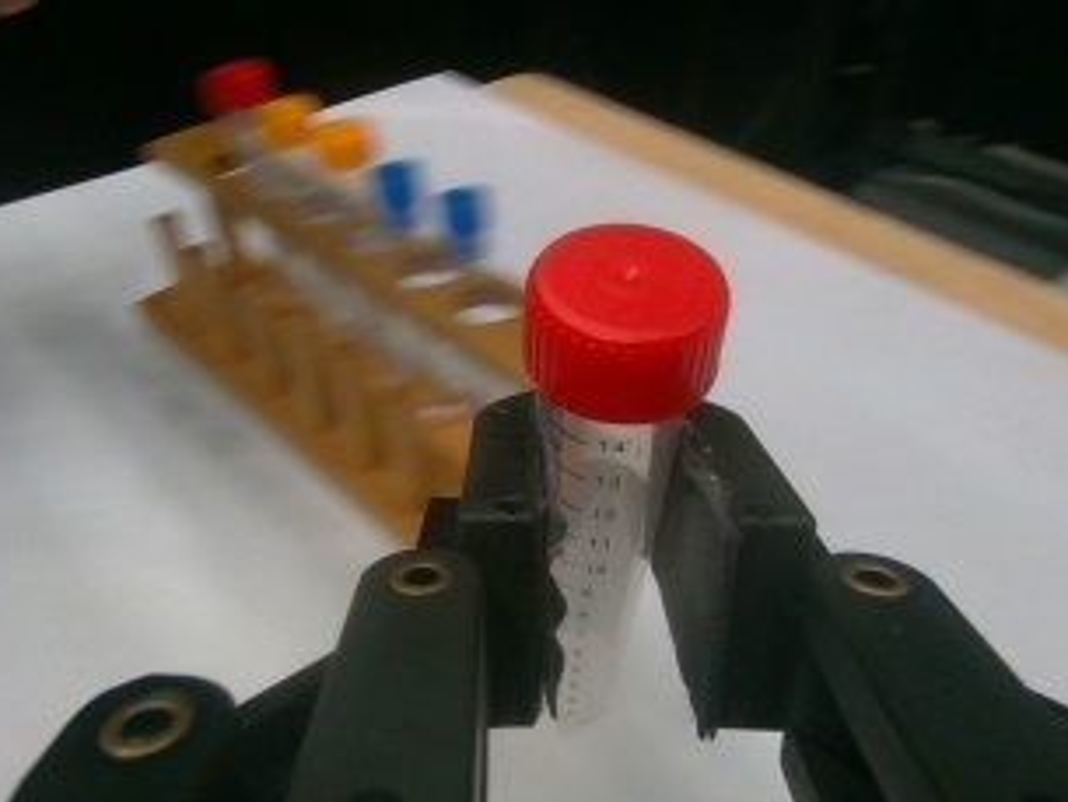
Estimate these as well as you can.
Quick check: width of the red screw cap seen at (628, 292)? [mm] 17 mm
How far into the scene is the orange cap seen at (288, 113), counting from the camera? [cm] 26.5 cm
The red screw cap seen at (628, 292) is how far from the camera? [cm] 6.5 cm
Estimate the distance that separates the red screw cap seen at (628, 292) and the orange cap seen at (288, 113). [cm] 24.1 cm
